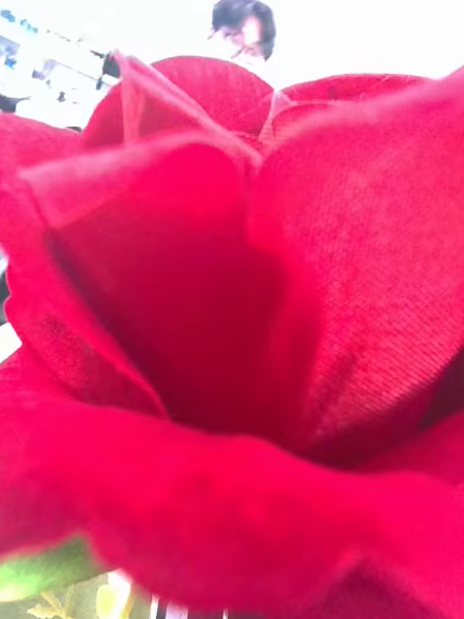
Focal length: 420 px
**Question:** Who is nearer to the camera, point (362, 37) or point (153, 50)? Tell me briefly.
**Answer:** Point (362, 37) is closer to the camera.

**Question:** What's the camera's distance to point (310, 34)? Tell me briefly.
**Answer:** Approximately 342 centimeters.

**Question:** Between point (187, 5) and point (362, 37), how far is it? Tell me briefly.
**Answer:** Best guess: 153 centimeters.

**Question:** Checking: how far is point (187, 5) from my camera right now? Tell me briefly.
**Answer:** I'd estimate 356 centimeters.

